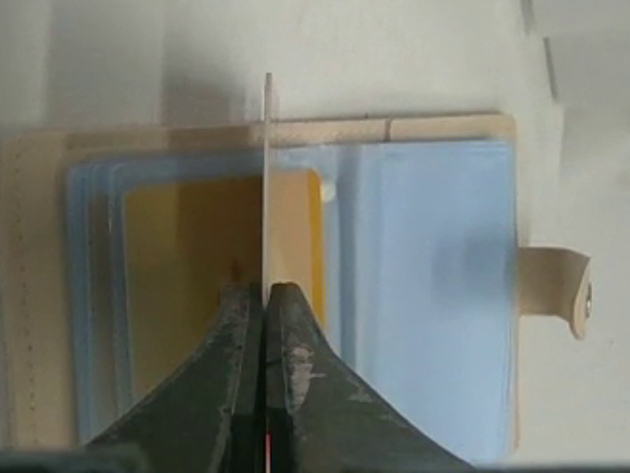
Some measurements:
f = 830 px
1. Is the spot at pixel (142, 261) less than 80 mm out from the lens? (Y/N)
N
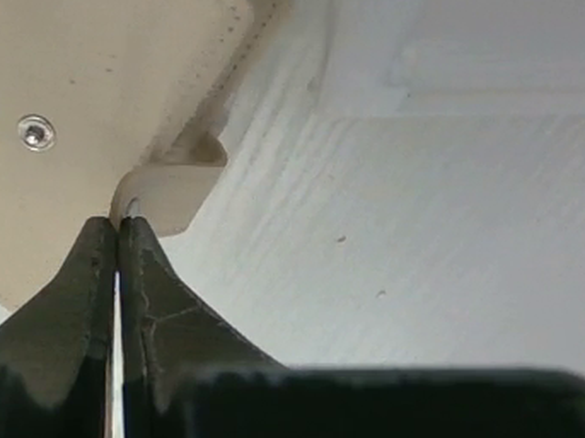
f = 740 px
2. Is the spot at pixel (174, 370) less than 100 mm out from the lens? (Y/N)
Y
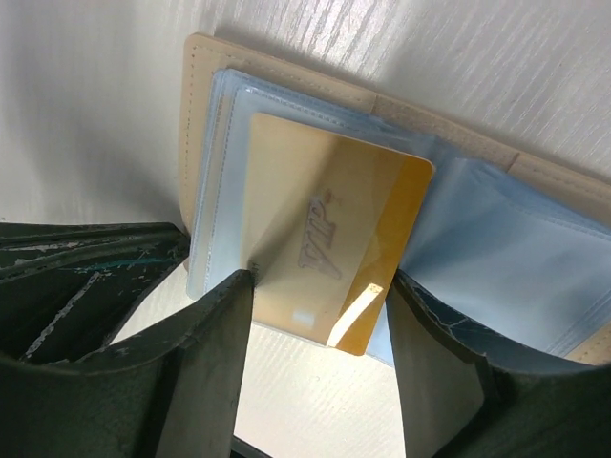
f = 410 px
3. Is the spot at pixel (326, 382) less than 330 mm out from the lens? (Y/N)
Y
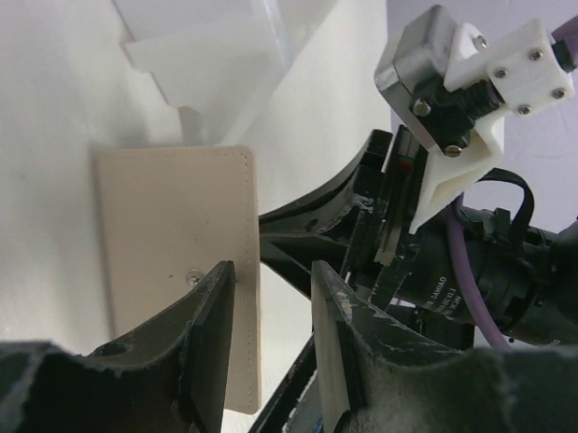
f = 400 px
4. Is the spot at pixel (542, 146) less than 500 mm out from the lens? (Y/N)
N
